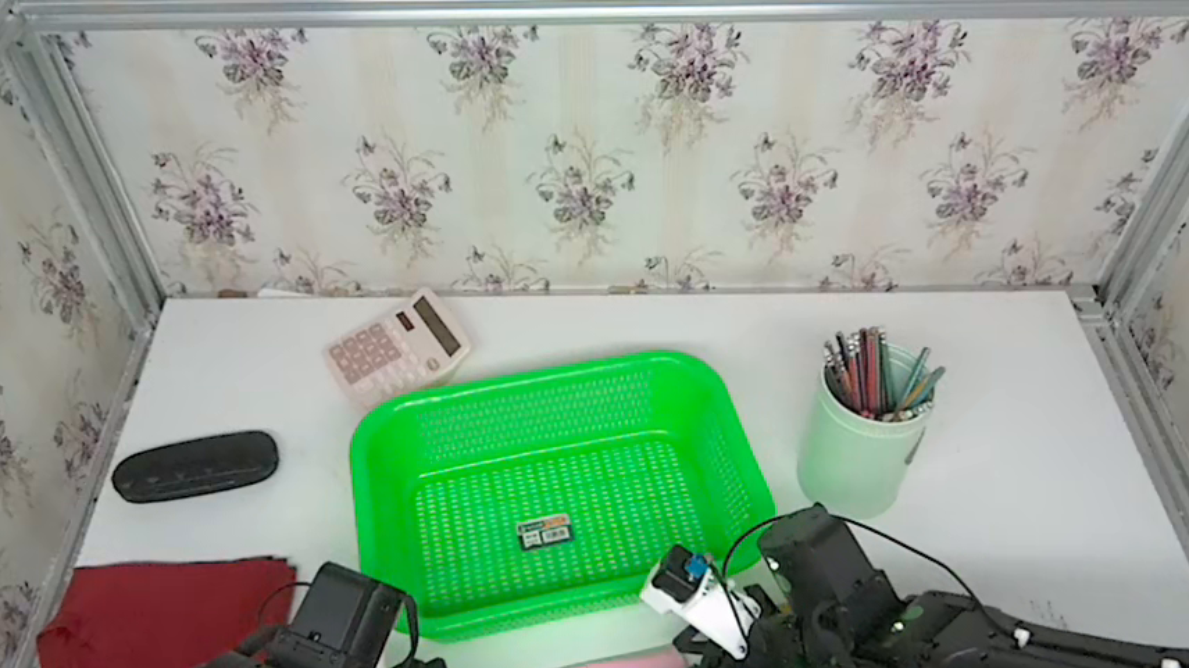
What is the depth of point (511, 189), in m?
1.168
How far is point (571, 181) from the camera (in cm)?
116.6
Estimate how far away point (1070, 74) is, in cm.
105.7
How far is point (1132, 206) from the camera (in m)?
1.181
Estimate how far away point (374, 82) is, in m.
1.074
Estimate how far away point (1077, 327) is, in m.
1.216
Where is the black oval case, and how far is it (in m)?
(202, 463), 1.037 m
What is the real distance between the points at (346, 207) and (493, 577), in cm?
47.6
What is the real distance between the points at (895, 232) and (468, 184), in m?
0.509
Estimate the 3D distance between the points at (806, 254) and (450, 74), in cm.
47.5
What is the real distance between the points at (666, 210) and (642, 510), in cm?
36.9
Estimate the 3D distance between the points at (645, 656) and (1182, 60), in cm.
81.1
